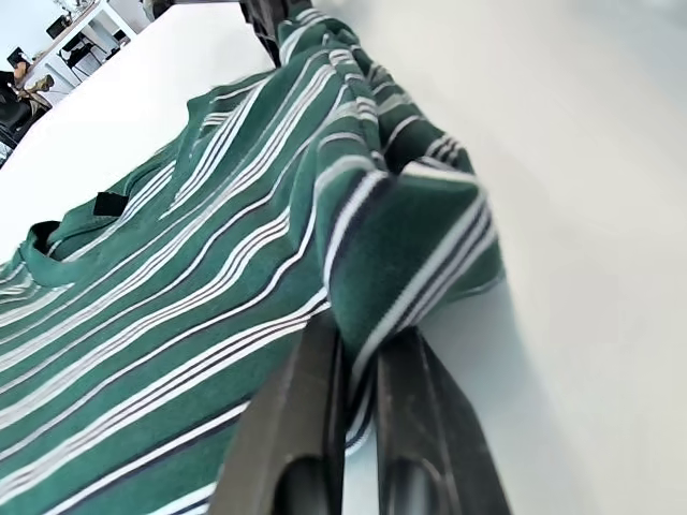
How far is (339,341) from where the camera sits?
2.80 inches

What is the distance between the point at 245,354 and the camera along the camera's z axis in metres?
0.11

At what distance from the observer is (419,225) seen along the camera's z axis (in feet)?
0.22

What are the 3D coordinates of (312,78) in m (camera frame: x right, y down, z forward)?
(-0.019, -0.101, 0.164)

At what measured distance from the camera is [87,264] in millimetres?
235

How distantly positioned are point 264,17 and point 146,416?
284mm

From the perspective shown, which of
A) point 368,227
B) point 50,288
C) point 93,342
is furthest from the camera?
point 50,288

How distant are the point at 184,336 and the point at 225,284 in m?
0.03

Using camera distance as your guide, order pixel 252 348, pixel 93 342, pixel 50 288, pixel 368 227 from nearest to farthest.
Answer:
1. pixel 368 227
2. pixel 252 348
3. pixel 93 342
4. pixel 50 288

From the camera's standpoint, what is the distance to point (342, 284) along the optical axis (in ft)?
0.22

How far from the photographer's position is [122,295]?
0.18 metres

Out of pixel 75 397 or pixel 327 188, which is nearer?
pixel 327 188

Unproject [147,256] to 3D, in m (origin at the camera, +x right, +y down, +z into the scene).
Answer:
(-0.122, -0.013, 0.196)

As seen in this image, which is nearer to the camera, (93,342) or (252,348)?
(252,348)

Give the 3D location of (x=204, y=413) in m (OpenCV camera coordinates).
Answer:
(-0.050, 0.046, 0.111)

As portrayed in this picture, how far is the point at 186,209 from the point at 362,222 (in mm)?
179

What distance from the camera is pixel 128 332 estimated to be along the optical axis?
6.26 inches

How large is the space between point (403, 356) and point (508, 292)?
0.208 ft

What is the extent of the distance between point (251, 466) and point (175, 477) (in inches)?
2.86

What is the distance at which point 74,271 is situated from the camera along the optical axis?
0.24m

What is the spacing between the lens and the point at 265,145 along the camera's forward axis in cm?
17.9

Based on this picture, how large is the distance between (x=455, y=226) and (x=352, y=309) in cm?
2.8

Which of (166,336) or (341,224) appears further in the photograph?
(166,336)
